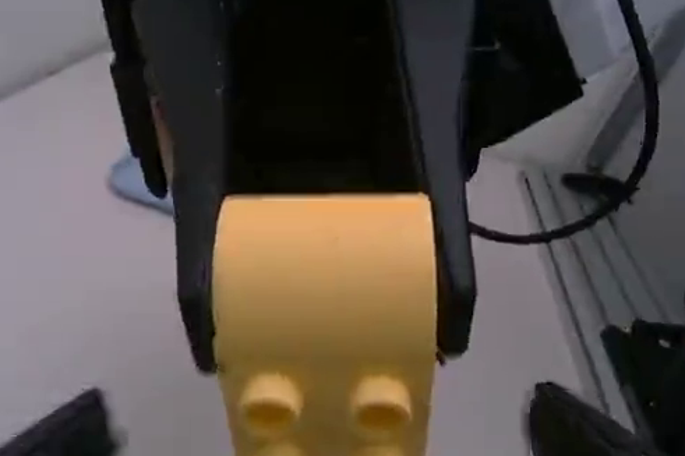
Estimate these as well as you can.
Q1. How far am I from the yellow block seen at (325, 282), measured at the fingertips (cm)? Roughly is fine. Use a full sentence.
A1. The gap from the gripper tips to the yellow block seen at (325, 282) is around 3 centimeters.

